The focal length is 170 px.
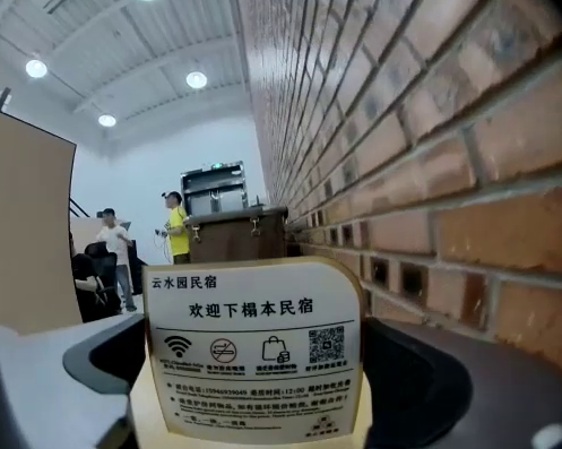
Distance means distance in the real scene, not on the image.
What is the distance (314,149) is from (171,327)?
50.8cm

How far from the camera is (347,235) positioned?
35.6 centimetres

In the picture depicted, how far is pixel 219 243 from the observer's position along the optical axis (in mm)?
580

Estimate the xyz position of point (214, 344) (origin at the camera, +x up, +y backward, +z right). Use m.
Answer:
(-0.056, -0.064, -0.029)

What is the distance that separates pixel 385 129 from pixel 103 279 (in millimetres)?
2259

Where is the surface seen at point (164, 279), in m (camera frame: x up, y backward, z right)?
(-0.027, -0.068, -0.056)

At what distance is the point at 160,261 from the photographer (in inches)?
158.37

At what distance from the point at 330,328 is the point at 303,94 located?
22.91 inches

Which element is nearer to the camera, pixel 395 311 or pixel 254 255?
pixel 395 311

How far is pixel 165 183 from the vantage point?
4160 millimetres

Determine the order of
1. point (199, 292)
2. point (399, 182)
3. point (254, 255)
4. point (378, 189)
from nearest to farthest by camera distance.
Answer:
point (199, 292)
point (399, 182)
point (378, 189)
point (254, 255)

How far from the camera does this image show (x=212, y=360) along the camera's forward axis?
0.062 metres

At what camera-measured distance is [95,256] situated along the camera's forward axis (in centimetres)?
116.4

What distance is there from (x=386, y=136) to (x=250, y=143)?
4.923 metres

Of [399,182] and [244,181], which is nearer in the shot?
[399,182]

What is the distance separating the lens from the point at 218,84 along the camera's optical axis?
425.3cm

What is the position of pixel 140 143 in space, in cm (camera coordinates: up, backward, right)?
(270.3, -402.7, -430.5)

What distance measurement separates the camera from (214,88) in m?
4.387

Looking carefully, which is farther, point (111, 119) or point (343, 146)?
point (111, 119)

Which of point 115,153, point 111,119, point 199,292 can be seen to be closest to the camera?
point 199,292

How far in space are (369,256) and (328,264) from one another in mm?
244

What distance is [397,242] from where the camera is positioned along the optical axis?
0.209m

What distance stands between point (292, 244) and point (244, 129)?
4580 millimetres
